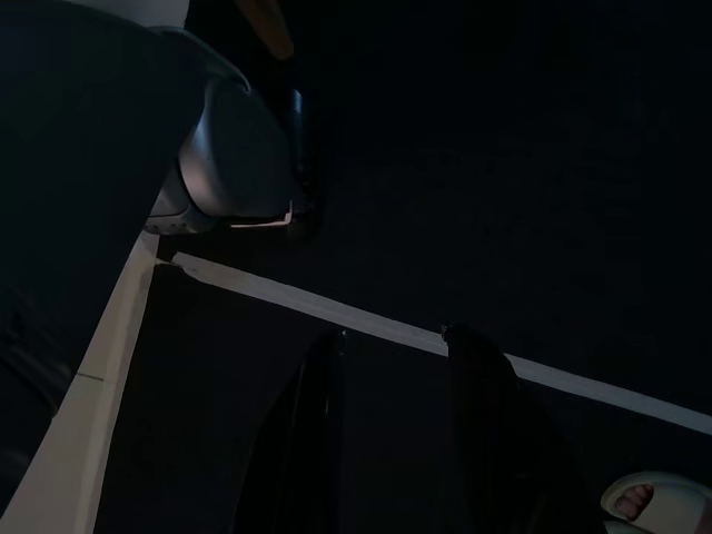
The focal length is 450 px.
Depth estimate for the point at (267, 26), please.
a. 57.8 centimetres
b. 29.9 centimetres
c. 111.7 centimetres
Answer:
b. 29.9 centimetres
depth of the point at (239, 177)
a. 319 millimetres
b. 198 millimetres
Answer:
b. 198 millimetres
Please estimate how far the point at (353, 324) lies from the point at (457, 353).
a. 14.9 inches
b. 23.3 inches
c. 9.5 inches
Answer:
a. 14.9 inches
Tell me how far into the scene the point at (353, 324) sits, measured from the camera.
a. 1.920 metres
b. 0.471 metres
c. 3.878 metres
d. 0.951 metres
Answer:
b. 0.471 metres
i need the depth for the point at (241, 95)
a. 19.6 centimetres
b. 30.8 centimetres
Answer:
a. 19.6 centimetres
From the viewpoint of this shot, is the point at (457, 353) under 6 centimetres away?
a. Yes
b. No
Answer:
b. No
